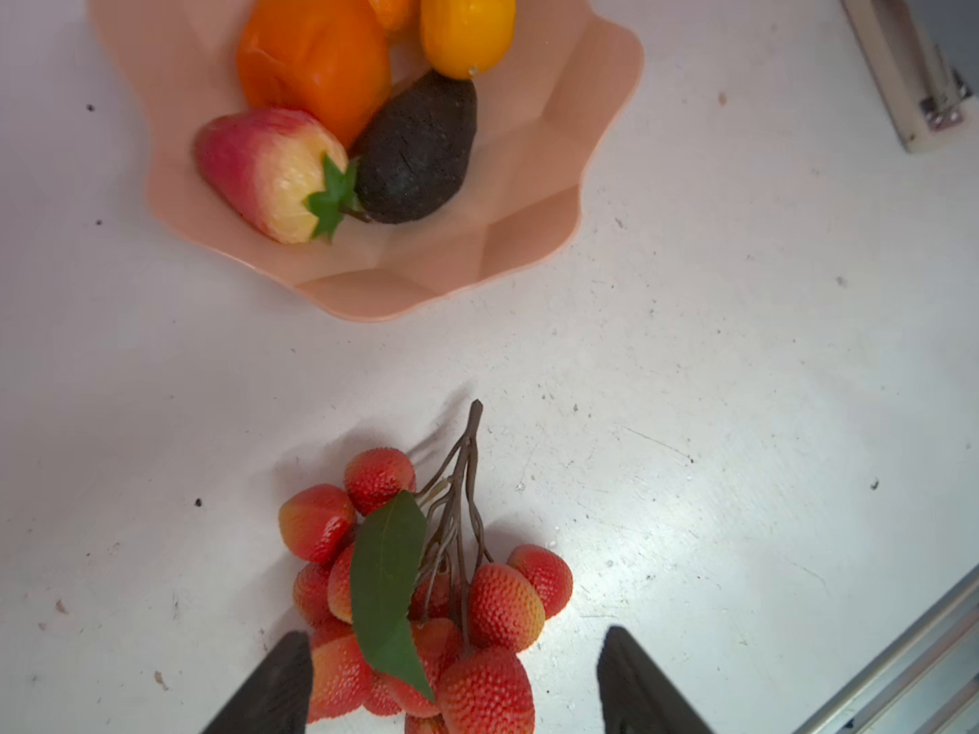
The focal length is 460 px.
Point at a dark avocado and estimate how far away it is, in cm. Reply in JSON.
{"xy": [411, 148], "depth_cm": 22.6}
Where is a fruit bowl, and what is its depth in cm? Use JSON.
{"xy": [551, 97], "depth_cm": 25.6}
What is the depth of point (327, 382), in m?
0.265
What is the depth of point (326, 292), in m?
0.215
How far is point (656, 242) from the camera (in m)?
0.289
